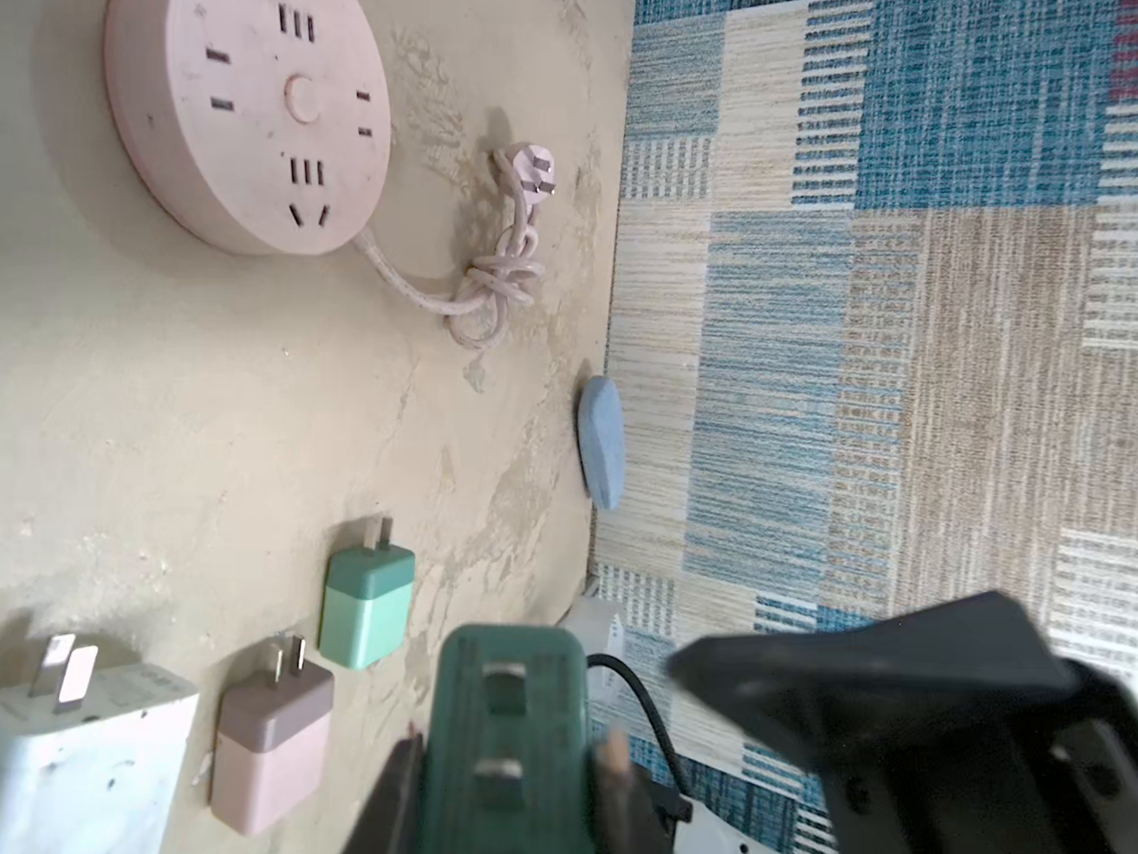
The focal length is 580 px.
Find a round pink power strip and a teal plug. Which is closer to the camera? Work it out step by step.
Round pink power strip: at (248, 93), depth ≈ 17.9 cm
Teal plug: at (369, 574), depth ≈ 27.6 cm
Comparison: 17.9 < 27.6
Answer: round pink power strip
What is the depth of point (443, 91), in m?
0.323
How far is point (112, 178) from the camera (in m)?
0.172
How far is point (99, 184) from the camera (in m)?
0.169
